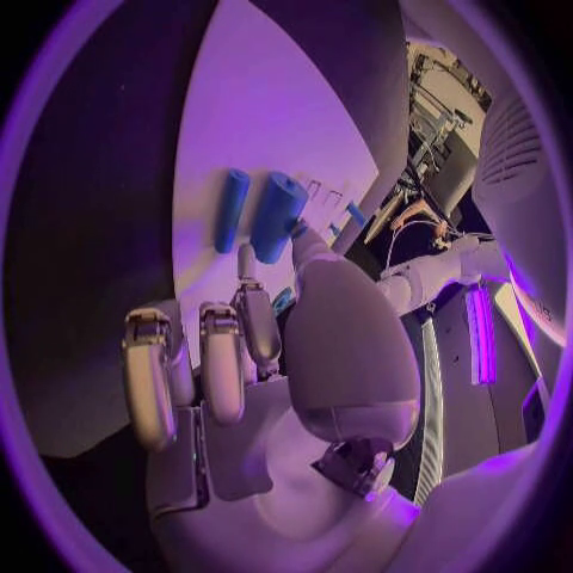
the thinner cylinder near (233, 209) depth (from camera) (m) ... 0.093
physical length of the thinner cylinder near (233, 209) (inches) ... 1.9
